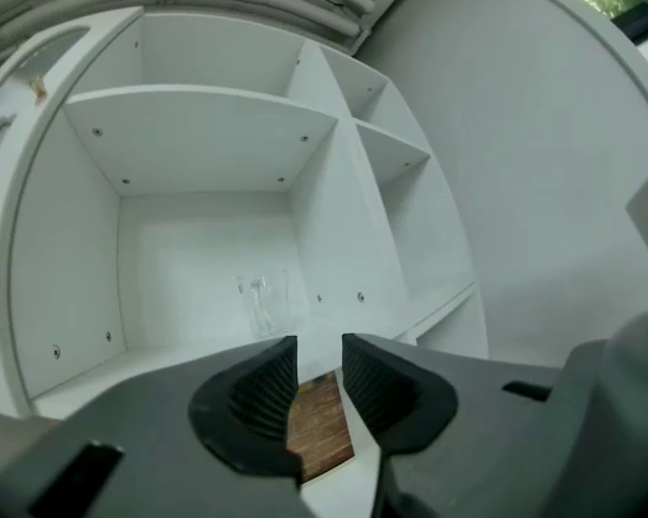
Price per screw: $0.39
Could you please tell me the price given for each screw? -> $0.39 per screw
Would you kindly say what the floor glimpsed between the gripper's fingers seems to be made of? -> It seems to be made of brown wood or a wood-look material.
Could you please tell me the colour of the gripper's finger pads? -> Black
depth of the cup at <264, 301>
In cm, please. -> 36.8 cm
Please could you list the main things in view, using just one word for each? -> Shelf, glass, gripper, wall, floor
